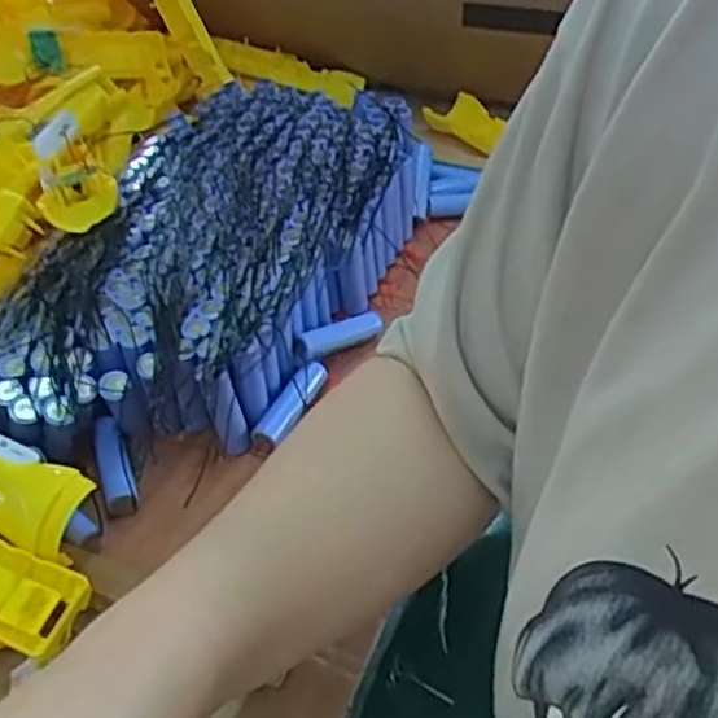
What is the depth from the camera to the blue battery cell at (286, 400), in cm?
53.4
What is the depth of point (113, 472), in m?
0.51
